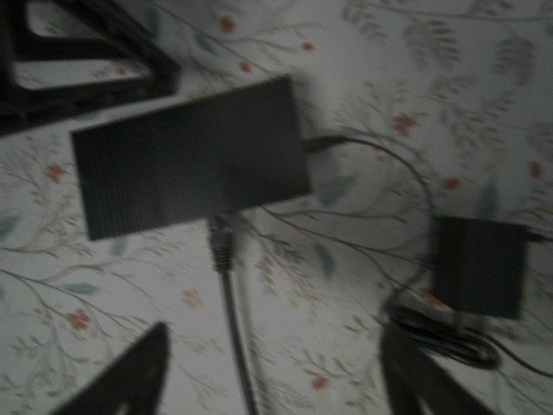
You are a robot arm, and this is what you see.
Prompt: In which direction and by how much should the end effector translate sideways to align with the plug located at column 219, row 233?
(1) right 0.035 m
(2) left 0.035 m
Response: 2

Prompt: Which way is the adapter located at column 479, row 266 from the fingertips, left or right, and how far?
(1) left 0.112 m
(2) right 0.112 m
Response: 2

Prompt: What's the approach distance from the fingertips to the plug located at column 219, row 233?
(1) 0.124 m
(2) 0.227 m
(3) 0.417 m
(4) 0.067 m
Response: 4

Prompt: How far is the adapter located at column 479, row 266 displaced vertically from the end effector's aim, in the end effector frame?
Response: Up 0.002 m.

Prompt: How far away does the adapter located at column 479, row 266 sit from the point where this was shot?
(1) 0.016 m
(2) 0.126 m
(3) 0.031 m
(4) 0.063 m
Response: 2

